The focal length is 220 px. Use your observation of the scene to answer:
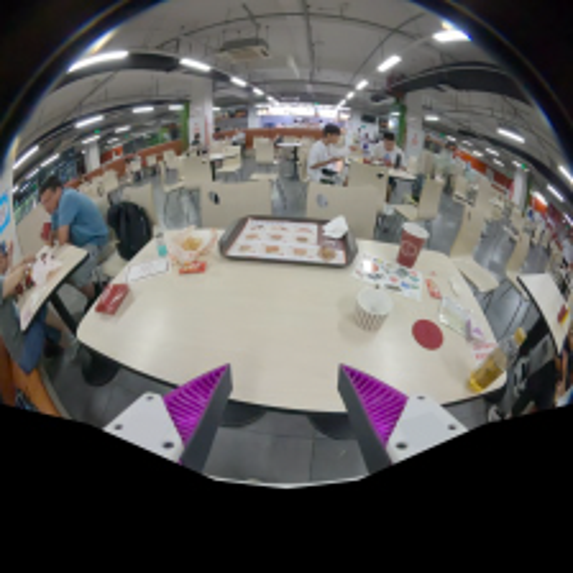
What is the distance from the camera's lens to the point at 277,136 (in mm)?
5717

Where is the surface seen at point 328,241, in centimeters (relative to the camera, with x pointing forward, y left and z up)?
(73.3, -13.7, 14.6)

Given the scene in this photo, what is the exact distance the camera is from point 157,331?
1.453 feet

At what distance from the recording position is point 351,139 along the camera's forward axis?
599.7 cm

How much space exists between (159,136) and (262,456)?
7761 millimetres

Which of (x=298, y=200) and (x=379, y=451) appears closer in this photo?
(x=379, y=451)

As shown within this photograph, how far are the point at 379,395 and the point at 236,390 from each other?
12.44 inches

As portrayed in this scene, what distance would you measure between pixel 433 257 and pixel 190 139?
7190 mm

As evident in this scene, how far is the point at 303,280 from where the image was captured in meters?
0.593

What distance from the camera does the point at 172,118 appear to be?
4646mm

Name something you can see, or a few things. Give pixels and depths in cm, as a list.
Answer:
- round pale counter [257, 321]: 48.1 cm
- flat red disc [428, 333]: 44.8 cm
- dark-rimmed tray [282, 241]: 72.9 cm
- small white container [377, 303]: 47.5 cm
- reddish-brown cup [413, 244]: 59.6 cm
- red packet [111, 298]: 46.9 cm

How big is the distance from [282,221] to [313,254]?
10.15 inches

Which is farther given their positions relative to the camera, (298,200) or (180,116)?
(180,116)

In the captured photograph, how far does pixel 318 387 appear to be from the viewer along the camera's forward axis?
1.195ft

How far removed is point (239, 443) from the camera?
0.860 m

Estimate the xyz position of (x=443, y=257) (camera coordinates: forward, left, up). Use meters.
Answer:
(0.726, -0.622, 0.113)

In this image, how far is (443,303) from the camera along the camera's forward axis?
0.524 metres

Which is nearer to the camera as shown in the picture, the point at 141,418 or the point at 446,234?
the point at 141,418
